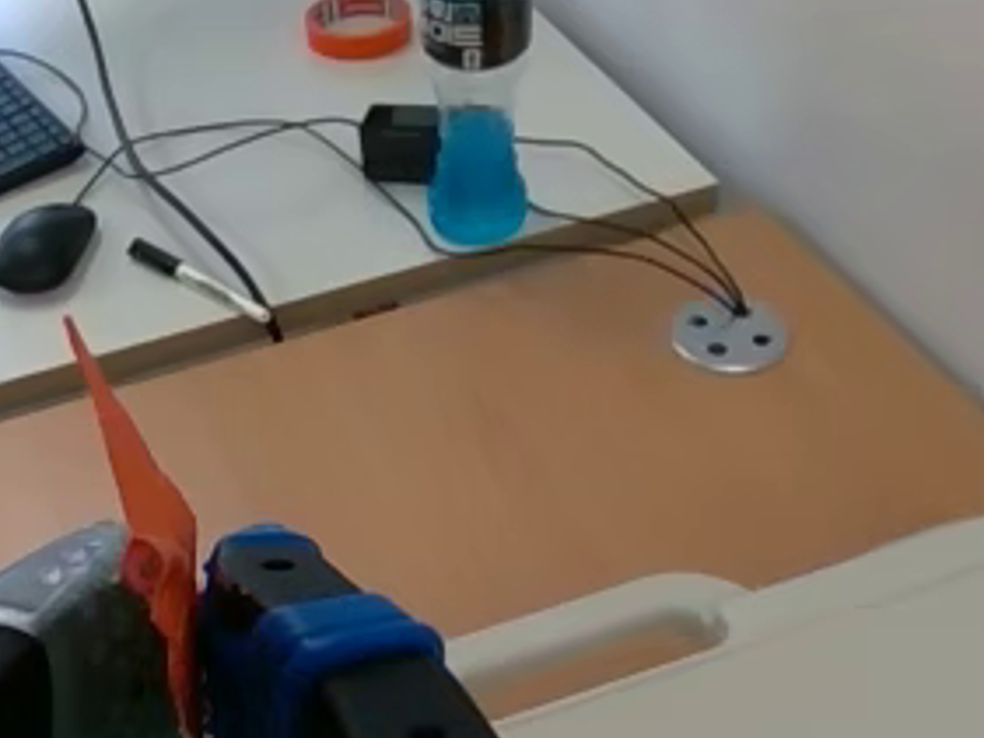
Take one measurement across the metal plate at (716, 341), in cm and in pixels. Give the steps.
Physical span ≈ 7.0 cm
Opposite edges: (674, 337), (786, 337)
Apparent span = 786 − 674 = 112 px
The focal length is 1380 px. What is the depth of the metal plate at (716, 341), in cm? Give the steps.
Depth = focal length × physical span ÷ apparent span = 1380 × 7.0 ÷ 112 = 86.2 cm
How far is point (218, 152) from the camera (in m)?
1.05
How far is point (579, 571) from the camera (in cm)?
74.9
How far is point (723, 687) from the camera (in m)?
0.42
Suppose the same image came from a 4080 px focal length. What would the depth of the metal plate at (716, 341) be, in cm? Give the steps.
Depth = focal length × physical span ÷ apparent span = 4080 × 7.0 ÷ 112 = 255.0 cm
